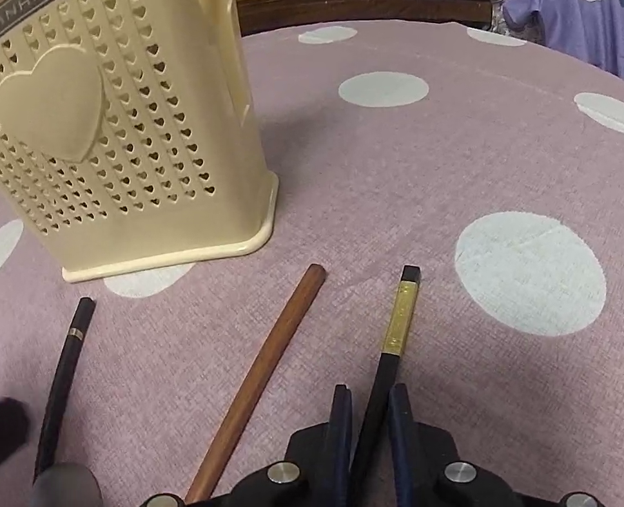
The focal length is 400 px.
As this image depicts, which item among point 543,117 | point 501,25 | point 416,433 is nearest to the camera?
point 416,433

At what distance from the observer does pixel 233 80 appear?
0.489 feet

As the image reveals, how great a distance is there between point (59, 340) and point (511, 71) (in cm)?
38.4

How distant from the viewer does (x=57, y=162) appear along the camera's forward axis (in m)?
0.144

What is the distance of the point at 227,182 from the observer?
0.161 meters

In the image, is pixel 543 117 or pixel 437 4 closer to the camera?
pixel 543 117

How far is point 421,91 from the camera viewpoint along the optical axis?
27.5 cm

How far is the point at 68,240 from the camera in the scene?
0.598 ft

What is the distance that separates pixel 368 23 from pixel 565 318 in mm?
439

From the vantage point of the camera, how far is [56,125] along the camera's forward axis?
0.423ft

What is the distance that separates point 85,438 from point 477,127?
273 mm

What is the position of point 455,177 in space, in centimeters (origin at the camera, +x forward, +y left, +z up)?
(19.8, -7.5, 4.2)

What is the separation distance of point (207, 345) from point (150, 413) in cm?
3.7

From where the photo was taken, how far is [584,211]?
0.167m

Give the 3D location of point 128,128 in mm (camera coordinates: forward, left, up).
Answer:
(136, 71, 49)

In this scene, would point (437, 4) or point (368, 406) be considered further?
point (437, 4)

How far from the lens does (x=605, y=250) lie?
14.8 centimetres

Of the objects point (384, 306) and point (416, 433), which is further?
point (384, 306)

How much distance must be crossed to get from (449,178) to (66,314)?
8.61 inches

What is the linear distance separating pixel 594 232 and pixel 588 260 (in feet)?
0.069

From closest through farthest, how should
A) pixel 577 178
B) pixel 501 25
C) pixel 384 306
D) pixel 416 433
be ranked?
pixel 416 433, pixel 384 306, pixel 577 178, pixel 501 25

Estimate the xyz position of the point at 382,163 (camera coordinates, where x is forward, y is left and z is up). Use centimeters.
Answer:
(21.5, -3.8, 5.0)

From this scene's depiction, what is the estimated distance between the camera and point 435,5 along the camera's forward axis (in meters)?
0.536
